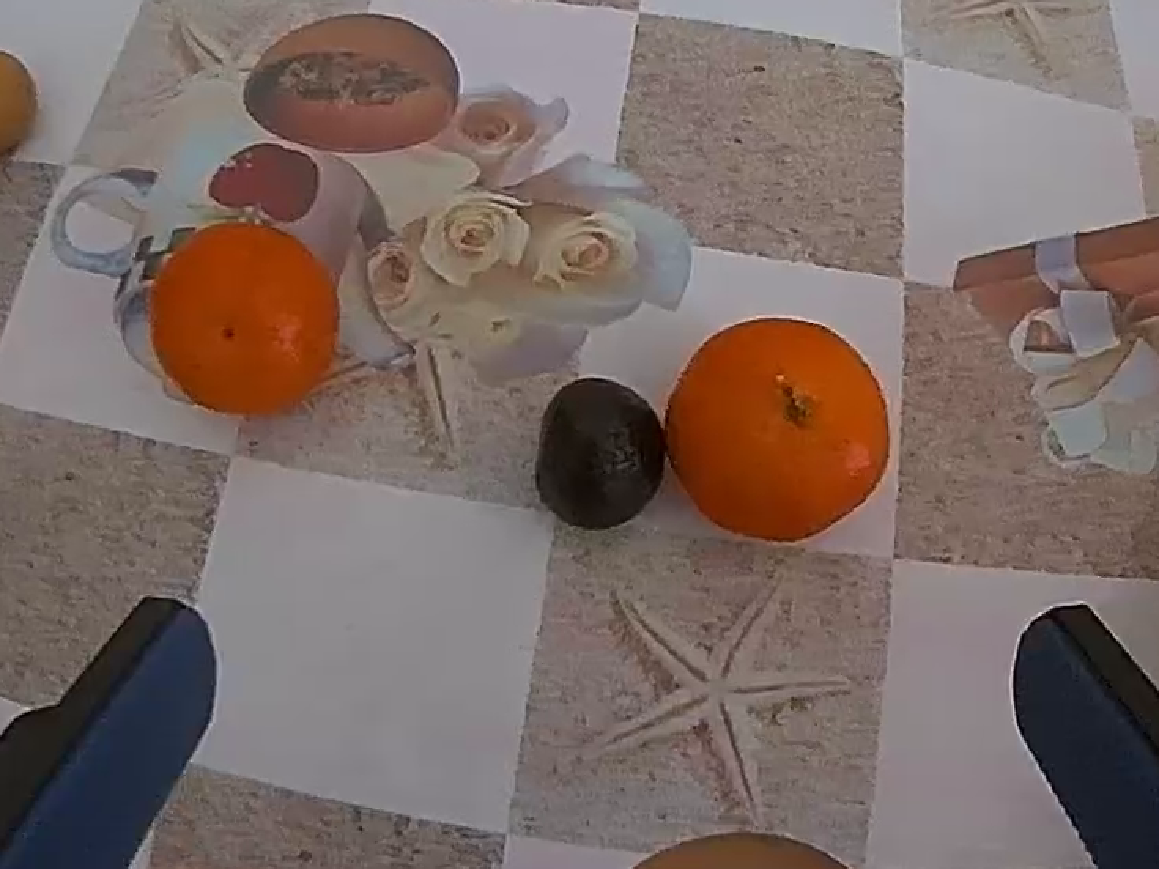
If the photo were rotated 180 degrees, which side of the dark fruit near <602, 447> would the orange near <777, 419> be on, left or right? left
Would shoving the orange near <777, 419> leftward bring it closer to the middle of the picture? yes
